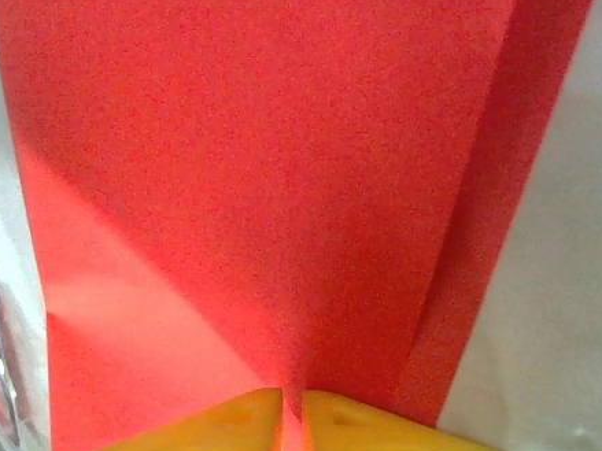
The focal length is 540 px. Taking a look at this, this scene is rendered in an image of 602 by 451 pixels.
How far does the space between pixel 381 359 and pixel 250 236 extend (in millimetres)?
30

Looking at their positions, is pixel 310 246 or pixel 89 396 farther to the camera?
pixel 89 396

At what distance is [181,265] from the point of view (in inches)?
4.35

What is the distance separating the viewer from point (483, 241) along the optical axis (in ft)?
0.20

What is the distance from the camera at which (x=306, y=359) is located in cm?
9.1

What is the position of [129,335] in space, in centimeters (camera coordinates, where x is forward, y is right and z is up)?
(14.0, -4.4, -2.8)

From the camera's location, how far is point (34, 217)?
16.6 centimetres

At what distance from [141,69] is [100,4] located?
0.72 inches

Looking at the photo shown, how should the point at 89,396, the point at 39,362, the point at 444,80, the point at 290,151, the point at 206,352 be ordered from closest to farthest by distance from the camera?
the point at 444,80, the point at 290,151, the point at 206,352, the point at 89,396, the point at 39,362

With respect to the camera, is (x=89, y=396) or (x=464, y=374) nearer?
(x=464, y=374)

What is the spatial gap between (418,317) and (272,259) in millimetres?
28

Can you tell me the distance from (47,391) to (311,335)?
179 millimetres

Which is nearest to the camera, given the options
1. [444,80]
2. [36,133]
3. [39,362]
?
[444,80]

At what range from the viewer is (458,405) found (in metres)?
0.07

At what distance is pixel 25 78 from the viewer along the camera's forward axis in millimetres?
145

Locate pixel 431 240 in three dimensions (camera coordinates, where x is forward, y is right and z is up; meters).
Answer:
(0.067, 0.016, -0.002)

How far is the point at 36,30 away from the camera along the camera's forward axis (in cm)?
13.3

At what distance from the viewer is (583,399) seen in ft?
0.19

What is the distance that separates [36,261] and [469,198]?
155 millimetres

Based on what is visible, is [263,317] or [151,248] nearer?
[263,317]

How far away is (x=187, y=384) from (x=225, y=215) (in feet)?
0.16

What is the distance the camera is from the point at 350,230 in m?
0.08

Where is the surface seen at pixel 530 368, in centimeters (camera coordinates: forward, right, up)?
(6.3, 2.7, -1.7)
